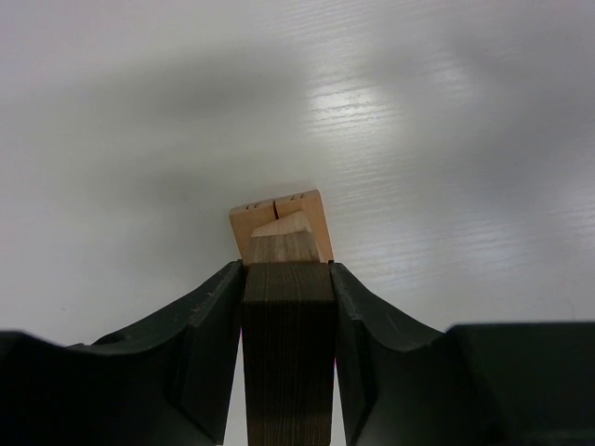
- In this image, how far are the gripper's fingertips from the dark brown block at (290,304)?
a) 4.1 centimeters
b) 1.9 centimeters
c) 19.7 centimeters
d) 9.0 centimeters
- a
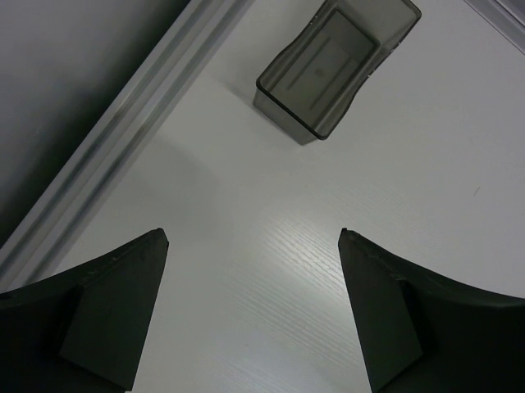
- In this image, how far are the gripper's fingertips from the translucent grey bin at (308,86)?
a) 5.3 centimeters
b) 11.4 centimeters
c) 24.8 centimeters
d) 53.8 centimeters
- c
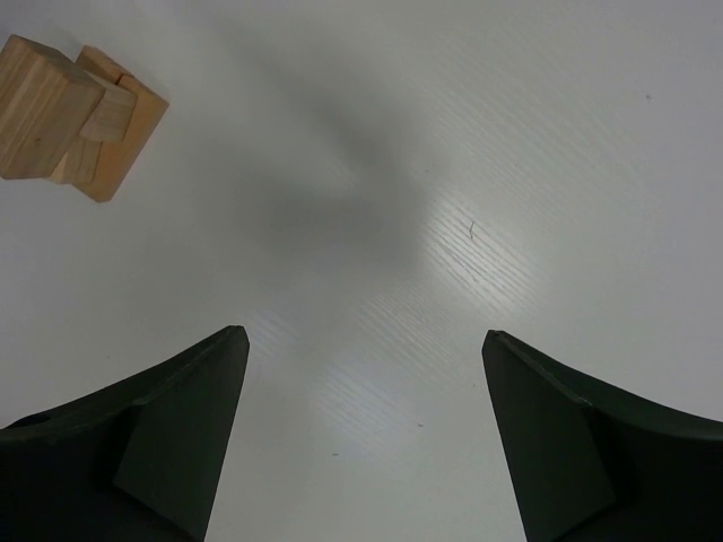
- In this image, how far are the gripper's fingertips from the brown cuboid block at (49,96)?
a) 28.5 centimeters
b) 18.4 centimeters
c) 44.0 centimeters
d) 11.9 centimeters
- b
